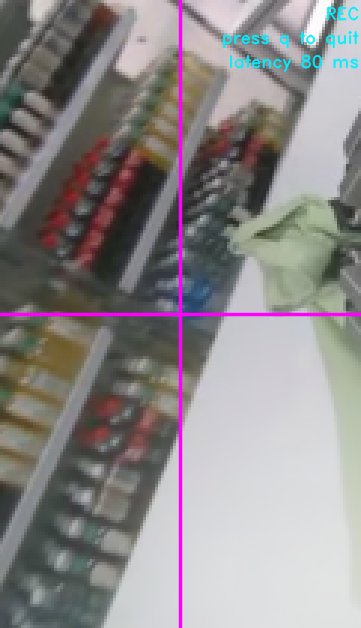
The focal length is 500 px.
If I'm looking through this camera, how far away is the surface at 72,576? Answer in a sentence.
The estimated depth of the surface at 72,576 from the camera is 4.3 feet.
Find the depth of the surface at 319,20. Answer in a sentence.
The estimated depth of the surface at 319,20 from the camera is 9.0 feet.
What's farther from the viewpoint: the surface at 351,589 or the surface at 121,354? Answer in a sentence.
Of the surface at 351,589 and the surface at 121,354, the one farther from the camera is the surface at 121,354.
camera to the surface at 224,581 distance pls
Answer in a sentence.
The surface at 224,581 lies at roughly 1.3 feet from the camera.
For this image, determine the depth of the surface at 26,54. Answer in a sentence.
The range from the camera to the surface at 26,54 is 4.7 feet.
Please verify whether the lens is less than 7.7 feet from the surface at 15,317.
yes
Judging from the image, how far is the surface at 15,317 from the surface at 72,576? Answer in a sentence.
The straight-line distance between the surface at 15,317 and the surface at 72,576 is 2.2 feet.
